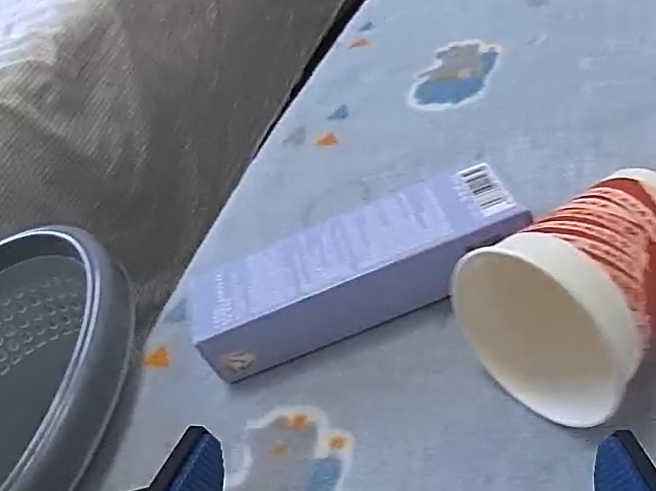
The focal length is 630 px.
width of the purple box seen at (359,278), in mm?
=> Around 53 mm across.
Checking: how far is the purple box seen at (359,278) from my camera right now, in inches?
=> Estimated at 9.9 in.
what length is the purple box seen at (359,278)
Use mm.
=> Around 149 mm long.
